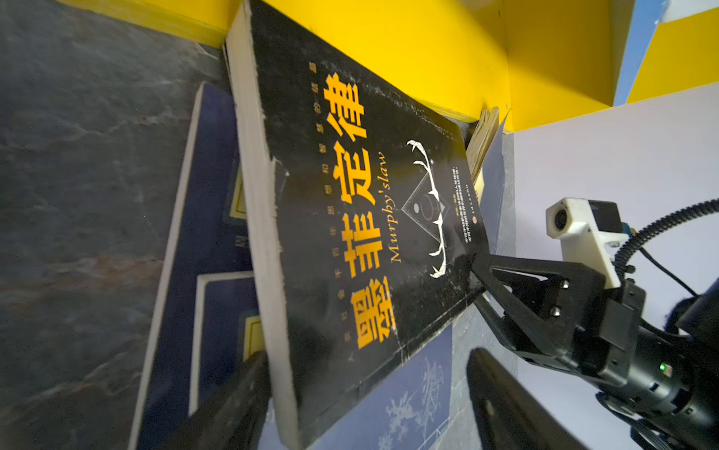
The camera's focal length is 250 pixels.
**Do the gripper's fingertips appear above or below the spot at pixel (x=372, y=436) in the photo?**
above

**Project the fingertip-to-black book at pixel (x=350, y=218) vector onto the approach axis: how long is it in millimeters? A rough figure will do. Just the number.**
36

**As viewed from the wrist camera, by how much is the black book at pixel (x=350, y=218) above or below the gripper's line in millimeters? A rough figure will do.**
up: 40

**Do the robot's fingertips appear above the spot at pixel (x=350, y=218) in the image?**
no

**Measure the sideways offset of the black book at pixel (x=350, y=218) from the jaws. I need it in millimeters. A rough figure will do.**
left: 4

